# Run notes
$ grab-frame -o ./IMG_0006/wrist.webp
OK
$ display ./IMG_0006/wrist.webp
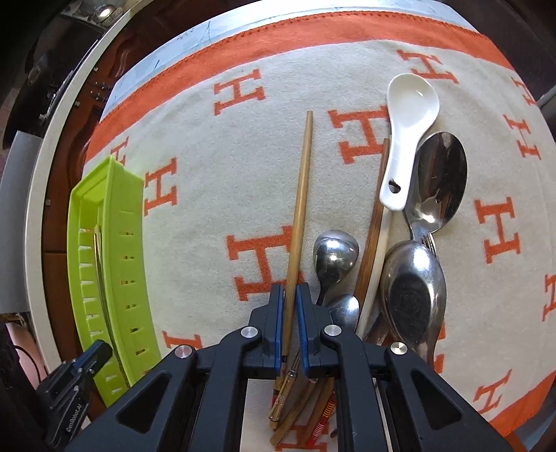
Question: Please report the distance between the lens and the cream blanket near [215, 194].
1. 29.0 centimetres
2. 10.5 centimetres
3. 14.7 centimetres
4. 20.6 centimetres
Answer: 3

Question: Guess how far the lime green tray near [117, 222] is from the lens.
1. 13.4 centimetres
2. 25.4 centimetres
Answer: 1

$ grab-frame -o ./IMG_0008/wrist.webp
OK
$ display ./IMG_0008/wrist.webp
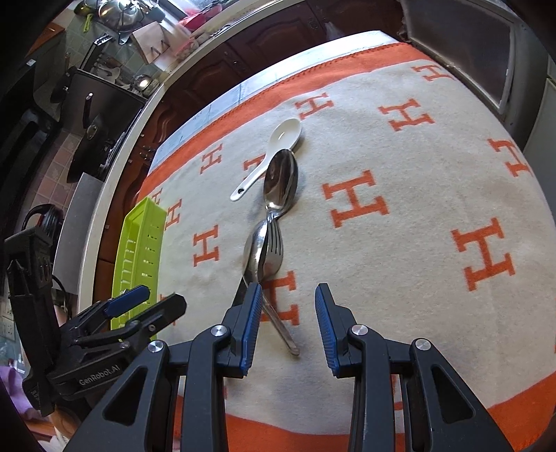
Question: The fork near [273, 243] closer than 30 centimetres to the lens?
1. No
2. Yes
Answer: 2

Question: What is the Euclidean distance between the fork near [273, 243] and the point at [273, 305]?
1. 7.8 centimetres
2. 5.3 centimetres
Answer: 2

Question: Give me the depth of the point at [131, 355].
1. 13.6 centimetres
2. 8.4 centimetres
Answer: 2

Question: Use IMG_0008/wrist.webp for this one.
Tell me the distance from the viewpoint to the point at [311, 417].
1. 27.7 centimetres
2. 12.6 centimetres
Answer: 2

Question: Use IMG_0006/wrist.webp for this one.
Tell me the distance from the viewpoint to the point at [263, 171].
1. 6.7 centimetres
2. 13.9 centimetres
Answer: 2

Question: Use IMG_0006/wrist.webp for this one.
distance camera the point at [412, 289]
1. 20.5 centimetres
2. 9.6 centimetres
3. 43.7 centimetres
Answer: 2

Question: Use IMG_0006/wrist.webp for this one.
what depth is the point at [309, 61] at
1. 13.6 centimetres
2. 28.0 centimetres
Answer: 1

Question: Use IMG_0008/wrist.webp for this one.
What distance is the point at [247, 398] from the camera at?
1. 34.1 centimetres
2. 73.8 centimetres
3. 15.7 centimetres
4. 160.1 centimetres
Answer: 3

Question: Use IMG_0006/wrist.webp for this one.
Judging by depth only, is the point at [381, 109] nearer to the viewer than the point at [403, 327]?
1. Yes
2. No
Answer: 2

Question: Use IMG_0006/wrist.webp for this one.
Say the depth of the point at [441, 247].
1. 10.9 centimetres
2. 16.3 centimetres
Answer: 1

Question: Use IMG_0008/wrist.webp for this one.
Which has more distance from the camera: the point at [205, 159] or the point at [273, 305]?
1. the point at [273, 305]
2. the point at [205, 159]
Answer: 2

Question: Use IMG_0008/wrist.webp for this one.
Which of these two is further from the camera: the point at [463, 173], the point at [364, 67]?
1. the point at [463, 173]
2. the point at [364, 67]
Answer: 2

